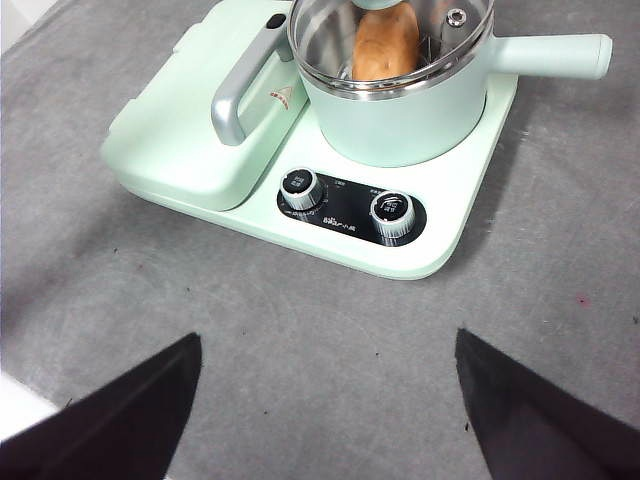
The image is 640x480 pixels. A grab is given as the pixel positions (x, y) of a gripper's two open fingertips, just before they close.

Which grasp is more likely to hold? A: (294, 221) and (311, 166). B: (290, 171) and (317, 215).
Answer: B

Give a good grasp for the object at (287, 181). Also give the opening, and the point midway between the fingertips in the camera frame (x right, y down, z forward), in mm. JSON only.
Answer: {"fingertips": [[286, 166], [323, 221]], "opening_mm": 75, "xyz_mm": [-21, -41, 396]}

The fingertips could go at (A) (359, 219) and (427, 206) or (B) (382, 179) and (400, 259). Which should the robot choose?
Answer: A

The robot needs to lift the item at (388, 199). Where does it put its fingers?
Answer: [[360, 224], [427, 209]]

